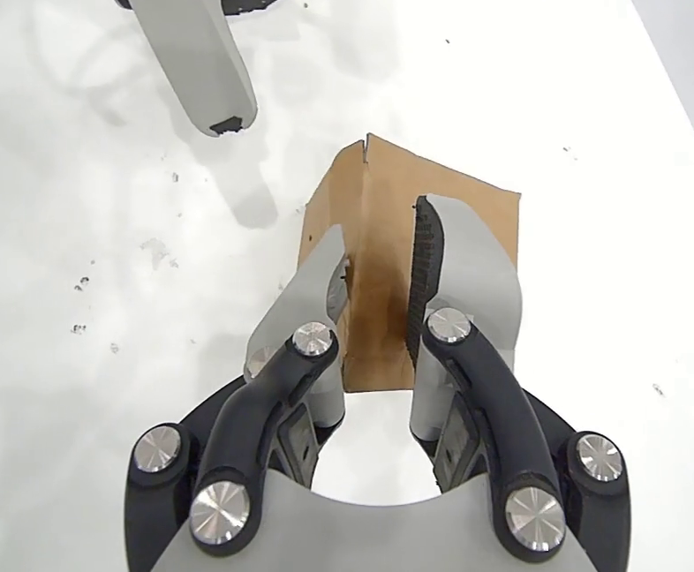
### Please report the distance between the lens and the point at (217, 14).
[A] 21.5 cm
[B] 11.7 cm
B

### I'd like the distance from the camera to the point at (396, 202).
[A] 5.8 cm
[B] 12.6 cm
B

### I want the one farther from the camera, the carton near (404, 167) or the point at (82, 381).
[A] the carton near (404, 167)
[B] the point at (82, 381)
B

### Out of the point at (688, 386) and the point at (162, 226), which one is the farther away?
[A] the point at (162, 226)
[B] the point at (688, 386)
B

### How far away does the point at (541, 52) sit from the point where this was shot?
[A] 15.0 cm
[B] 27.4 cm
B

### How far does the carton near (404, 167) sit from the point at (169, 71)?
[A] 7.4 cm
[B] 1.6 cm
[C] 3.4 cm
A

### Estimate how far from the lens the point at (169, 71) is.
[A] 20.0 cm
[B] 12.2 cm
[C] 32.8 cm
B

